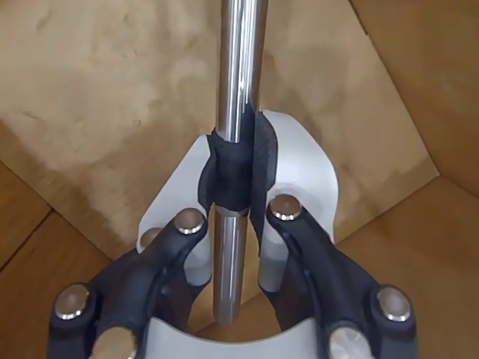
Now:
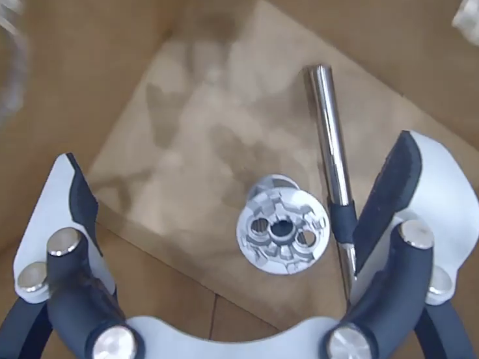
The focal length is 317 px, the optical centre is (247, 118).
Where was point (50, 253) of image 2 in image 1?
moved
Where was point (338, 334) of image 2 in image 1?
on the gripper
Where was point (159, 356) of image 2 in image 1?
on the gripper
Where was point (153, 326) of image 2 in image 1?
on the gripper
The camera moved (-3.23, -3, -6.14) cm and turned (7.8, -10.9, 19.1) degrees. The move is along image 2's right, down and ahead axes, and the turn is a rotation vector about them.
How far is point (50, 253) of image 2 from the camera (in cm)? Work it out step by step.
In image 1: it moved, so can't triangulate
Depth by eye ≈ 7.6 cm
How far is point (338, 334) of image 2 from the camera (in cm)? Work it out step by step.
In image 1: it moves with the camera, so can't triangulate
Depth by eye ≈ 5.5 cm
